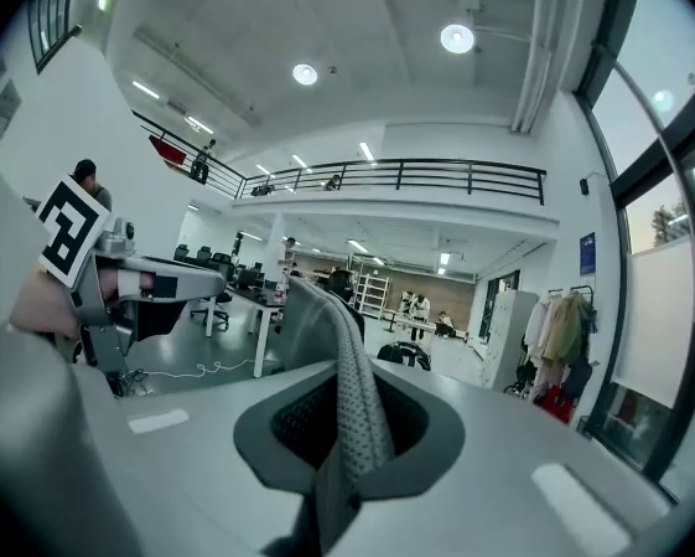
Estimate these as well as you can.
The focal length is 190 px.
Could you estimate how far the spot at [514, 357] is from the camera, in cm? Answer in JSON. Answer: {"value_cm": 220.2}
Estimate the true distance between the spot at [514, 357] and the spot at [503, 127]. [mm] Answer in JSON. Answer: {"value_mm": 4237}
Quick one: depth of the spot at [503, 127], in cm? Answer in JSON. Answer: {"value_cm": 226.0}
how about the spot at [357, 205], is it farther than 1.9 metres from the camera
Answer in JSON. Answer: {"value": true}
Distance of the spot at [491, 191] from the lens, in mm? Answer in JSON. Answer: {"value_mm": 2350}
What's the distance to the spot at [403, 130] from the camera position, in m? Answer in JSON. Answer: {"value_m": 3.225}
